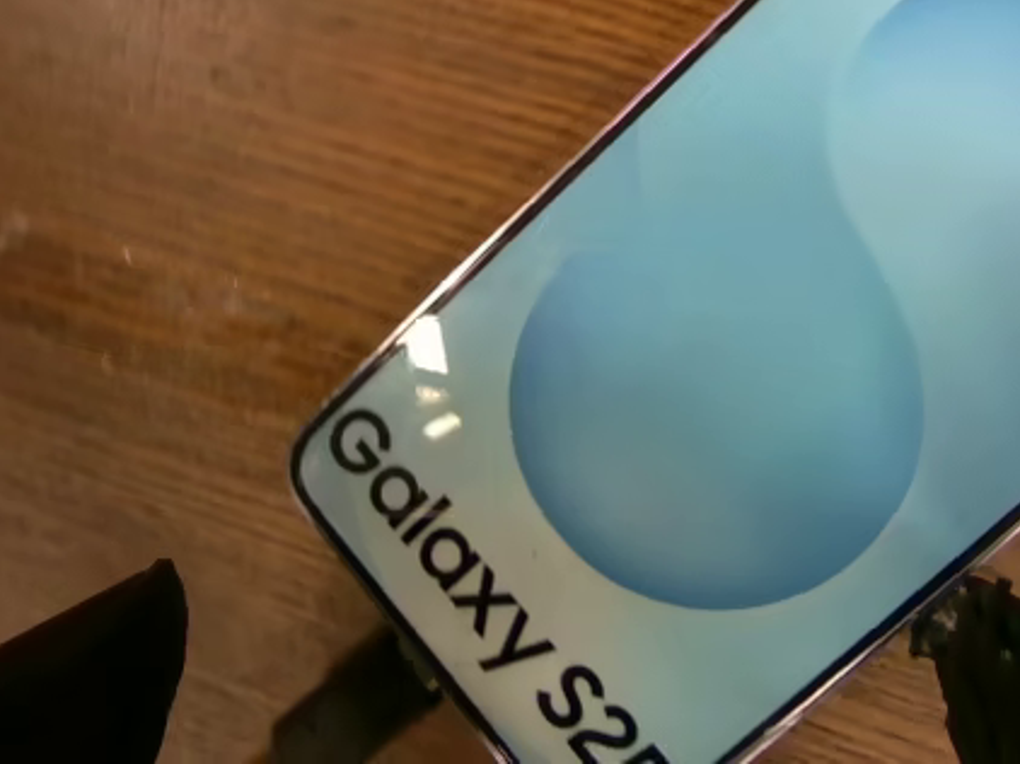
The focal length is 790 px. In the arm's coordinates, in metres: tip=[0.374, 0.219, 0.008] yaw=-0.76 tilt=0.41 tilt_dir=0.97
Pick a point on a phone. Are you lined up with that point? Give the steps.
Phone: at (960, 197)
Spot straight below the gripper: (565, 594)
Offset right in the image ≈ 0.049 m
Offset up in the image ≈ 0.052 m
Image right, in the arm's axes = (cos(yaw), sin(yaw)) = (cos(-0.76), sin(-0.76)) = (0.725, -0.689)
Image up, in the arm's axes = (-sin(yaw), cos(yaw)) = (0.689, 0.725)
Move = offset right × image right + offset up × image up = 0.049 × (0.725, -0.689) + 0.052 × (0.689, 0.725) = (0.071, 0.004) m
Target = tip + move = (0.374, 0.219) + (0.071, 0.004) = (0.445, 0.223) m
Length of the move = √(0.071² + 0.004²) = 0.071 m
Lined up (within 0.02 m)? 0.071 ≥ 0.02, so no
